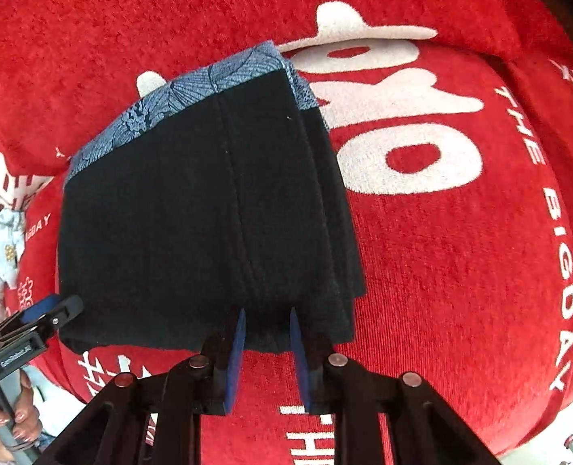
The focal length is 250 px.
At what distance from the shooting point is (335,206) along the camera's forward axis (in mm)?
132

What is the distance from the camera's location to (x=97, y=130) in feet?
0.833

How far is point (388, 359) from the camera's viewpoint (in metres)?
0.143

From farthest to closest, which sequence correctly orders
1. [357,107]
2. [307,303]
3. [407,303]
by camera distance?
1. [357,107]
2. [407,303]
3. [307,303]

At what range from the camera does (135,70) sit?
0.619 feet

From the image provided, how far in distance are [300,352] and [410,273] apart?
0.102 m

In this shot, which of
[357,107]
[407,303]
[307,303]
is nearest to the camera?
[307,303]

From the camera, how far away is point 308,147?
5.15 inches

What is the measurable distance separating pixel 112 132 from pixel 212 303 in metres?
0.167

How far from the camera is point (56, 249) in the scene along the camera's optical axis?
346 mm

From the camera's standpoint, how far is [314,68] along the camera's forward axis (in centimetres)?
20.5

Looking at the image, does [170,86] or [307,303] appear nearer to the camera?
[307,303]

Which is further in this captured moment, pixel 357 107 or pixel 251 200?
pixel 357 107

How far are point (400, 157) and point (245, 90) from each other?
0.117 meters

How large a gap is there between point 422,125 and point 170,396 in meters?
0.224

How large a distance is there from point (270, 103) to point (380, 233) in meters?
0.108

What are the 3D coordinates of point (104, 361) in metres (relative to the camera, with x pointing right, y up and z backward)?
(-0.225, -0.158, -0.218)

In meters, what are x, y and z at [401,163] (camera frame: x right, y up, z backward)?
(0.085, 0.051, -0.165)

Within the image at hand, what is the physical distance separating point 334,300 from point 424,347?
8.2 centimetres

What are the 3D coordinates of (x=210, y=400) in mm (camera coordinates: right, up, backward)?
(-22, -51, -61)

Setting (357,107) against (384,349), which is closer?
(384,349)

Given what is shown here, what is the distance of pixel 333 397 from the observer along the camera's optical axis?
0.209ft

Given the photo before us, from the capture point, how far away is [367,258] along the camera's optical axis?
0.160 meters
